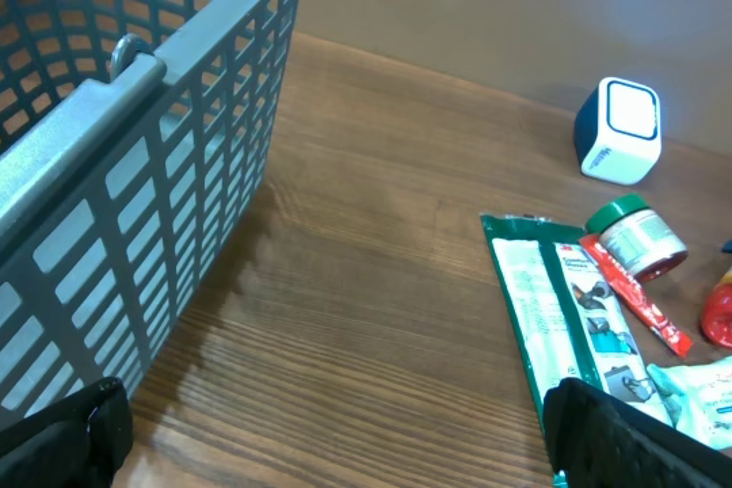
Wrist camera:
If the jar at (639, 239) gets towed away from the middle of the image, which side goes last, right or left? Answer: Left
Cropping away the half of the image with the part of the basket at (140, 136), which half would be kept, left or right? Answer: Right
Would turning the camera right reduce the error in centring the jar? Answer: Yes
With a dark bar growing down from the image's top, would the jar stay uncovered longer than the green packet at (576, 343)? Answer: No
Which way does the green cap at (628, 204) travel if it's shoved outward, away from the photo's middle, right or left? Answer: Right
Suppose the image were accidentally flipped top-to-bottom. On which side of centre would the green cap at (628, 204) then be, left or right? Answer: Right
